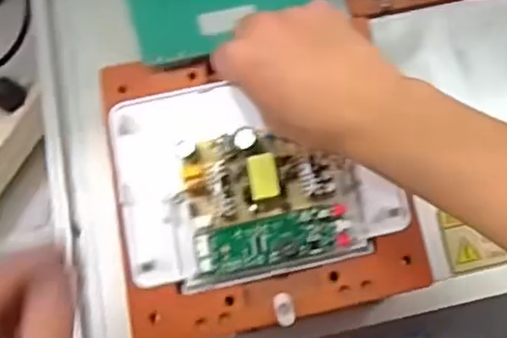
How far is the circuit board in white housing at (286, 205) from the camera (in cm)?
43.7
